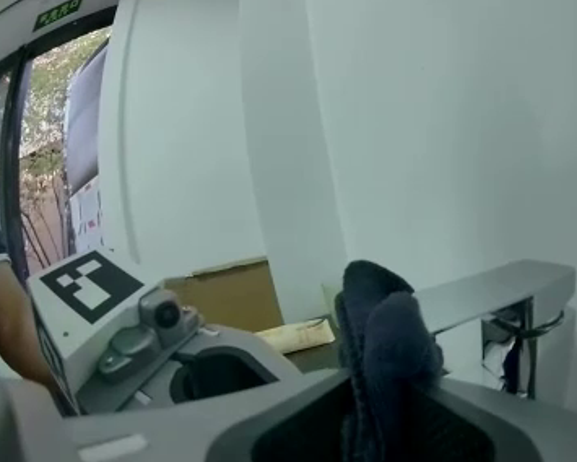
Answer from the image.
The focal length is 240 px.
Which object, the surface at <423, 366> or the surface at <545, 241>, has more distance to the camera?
the surface at <545, 241>
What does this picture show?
A dark, fuzzy cloth-like item is held up by a grey gripper in a white-walled room, with another device bearing a black and white square marker off to the left.
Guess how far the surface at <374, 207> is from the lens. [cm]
about 40.3 centimetres
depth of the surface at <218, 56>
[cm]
about 92.9 centimetres
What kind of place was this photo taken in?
It was taken indoors, in a room with plain white walls and a glass door or window.
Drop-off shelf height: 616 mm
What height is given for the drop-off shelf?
The drop-off shelf height is given as 616 mm.
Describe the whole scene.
A grey gripper in the foreground has a dark, soft-looking item at its jaws, and to the left is a second device with a small camera and a black and white marker. Behind them are white walls, a brown cardboard box and a pale grey surface on the right. At the far left, trees show through the glass under a green sign.
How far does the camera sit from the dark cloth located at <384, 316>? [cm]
about 9.0 centimetres
